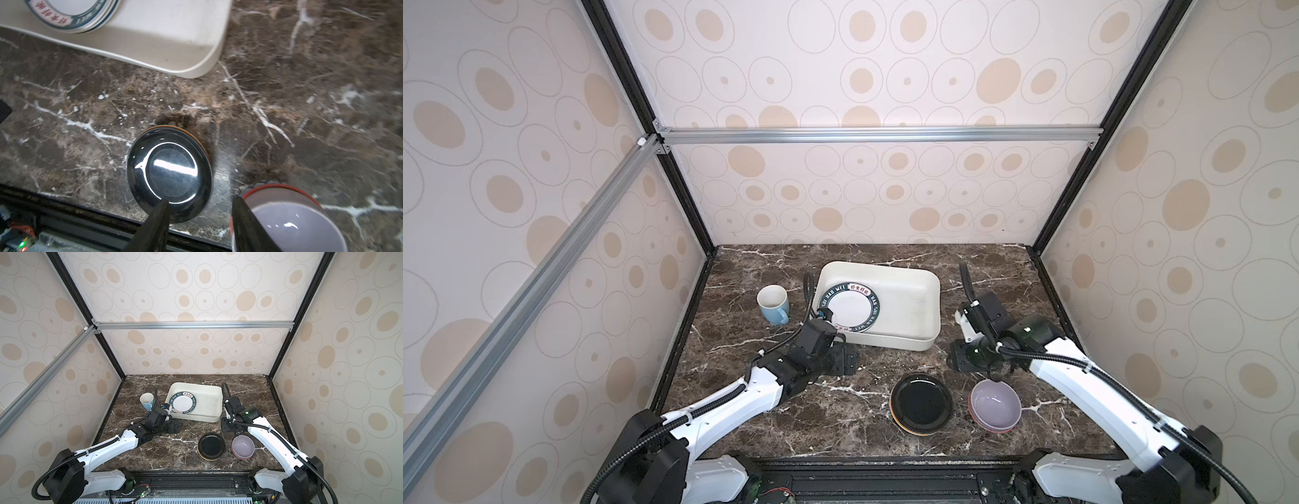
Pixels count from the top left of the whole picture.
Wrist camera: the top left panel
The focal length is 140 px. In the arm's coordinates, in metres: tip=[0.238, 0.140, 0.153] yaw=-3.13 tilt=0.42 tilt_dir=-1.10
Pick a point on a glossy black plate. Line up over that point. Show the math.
Glossy black plate: pixel (172, 172)
Going straight down, the gripper lands at: (216, 148)
Gap right in the picture ≈ -0.073 m
Gap up in the picture ≈ -0.039 m
Picture right, in the arm's axes = (cos(yaw), sin(yaw)) = (cos(-3.13), sin(-3.13)) = (-1.000, -0.012)
Picture up, in the arm's axes = (-sin(yaw), cos(yaw)) = (0.012, -1.000)
Move = gap right × picture right + gap up × picture up = -0.073 × (-1.000, -0.012) + (-0.039) × (0.012, -1.000) = (0.073, 0.040) m
New position = tip + move = (0.238, 0.140) + (0.073, 0.040) = (0.311, 0.180) m
Distance to move = √(0.073² + 0.040²) = 0.083 m
Lined up to begin with (within 0.02 m)? 0.083 ≥ 0.02, so no
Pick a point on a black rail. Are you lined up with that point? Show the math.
Black rail: pixel (65, 219)
Going straight down, the gripper lands at: (216, 148)
Gap right in the picture ≈ -0.332 m
Gap up in the picture ≈ -0.165 m
Picture right, in the arm's axes = (cos(yaw), sin(yaw)) = (cos(-3.13), sin(-3.13)) = (-1.000, -0.012)
Picture up, in the arm's axes = (-sin(yaw), cos(yaw)) = (0.012, -1.000)
Move = gap right × picture right + gap up × picture up = -0.332 × (-1.000, -0.012) + (-0.165) × (0.012, -1.000) = (0.330, 0.169) m
New position = tip + move = (0.238, 0.140) + (0.330, 0.169) = (0.568, 0.309) m
Distance to move = √(0.330² + 0.169²) = 0.371 m
Lined up (within 0.02 m)? 0.371 ≥ 0.02, so no
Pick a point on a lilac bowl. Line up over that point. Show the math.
Lilac bowl: pixel (290, 219)
Going straight down, the gripper lands at: (216, 148)
Gap right in the picture ≈ 0.082 m
Gap up in the picture ≈ -0.047 m
Picture right, in the arm's axes = (cos(yaw), sin(yaw)) = (cos(-3.13), sin(-3.13)) = (-1.000, -0.012)
Picture up, in the arm's axes = (-sin(yaw), cos(yaw)) = (0.012, -1.000)
Move = gap right × picture right + gap up × picture up = 0.082 × (-1.000, -0.012) + (-0.047) × (0.012, -1.000) = (-0.083, 0.046) m
New position = tip + move = (0.238, 0.140) + (-0.083, 0.046) = (0.155, 0.186) m
Distance to move = √((-0.083)² + 0.046²) = 0.095 m
Lined up to begin with (within 0.02 m)? 0.095 ≥ 0.02, so no
